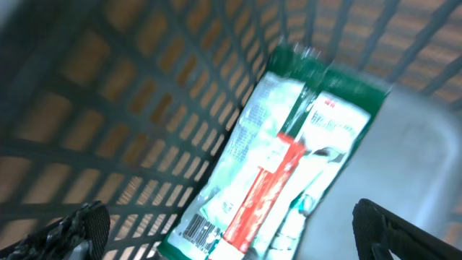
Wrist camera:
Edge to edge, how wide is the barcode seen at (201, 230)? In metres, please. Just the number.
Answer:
0.034
